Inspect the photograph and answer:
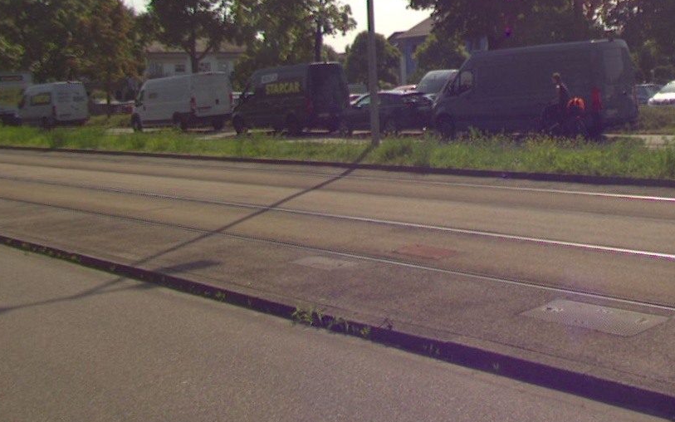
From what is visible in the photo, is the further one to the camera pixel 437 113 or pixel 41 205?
pixel 437 113

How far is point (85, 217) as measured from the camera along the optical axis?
11.0 meters

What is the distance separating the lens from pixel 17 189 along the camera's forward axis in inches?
600

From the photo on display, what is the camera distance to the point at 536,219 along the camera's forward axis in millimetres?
8678

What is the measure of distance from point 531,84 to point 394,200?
12.8m

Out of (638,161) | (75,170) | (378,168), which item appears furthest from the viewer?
(75,170)

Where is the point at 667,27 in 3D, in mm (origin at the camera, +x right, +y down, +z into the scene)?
(19167, -10224, 45259)

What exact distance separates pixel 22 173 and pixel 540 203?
12.4 metres

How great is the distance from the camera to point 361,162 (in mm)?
15992

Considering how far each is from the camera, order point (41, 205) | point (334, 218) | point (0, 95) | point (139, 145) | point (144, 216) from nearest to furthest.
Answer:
point (334, 218), point (144, 216), point (41, 205), point (139, 145), point (0, 95)

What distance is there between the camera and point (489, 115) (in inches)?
931

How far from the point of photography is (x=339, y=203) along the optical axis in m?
11.1

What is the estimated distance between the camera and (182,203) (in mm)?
11883

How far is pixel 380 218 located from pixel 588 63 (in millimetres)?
13105

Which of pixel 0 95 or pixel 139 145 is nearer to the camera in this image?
pixel 139 145

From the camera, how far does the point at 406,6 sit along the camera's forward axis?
2729 centimetres

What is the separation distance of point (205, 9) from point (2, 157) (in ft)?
61.7

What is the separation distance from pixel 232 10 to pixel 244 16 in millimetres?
752

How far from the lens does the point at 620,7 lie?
45.5 m

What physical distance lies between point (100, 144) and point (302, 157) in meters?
10.0

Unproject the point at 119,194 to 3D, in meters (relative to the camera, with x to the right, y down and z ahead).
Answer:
(-3.25, -0.29, 13.65)

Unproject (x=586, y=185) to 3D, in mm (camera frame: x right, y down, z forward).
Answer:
(3475, -302, 11276)

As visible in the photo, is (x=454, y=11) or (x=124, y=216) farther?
(x=454, y=11)
